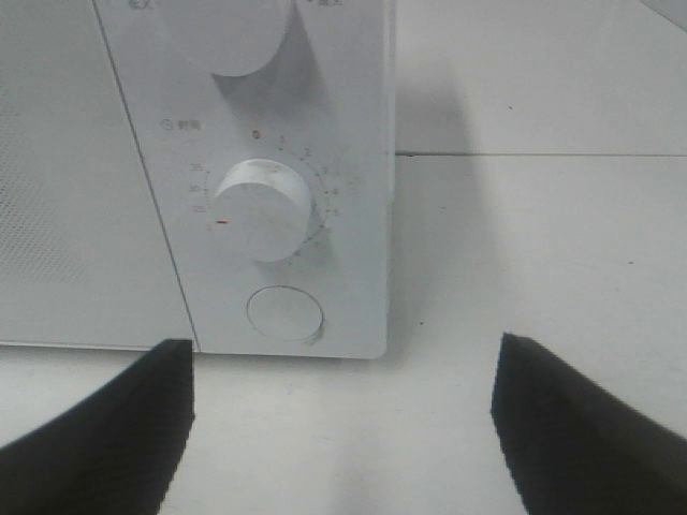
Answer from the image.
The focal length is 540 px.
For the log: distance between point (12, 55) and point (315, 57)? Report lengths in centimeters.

10.7 cm

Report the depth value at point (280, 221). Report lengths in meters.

Approximately 0.197 m.

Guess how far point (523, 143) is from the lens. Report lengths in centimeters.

I'd estimate 48.5 cm.

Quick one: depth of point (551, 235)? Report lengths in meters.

It's 0.371 m away.

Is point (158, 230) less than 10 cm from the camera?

Nope.

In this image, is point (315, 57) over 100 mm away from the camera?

Yep.

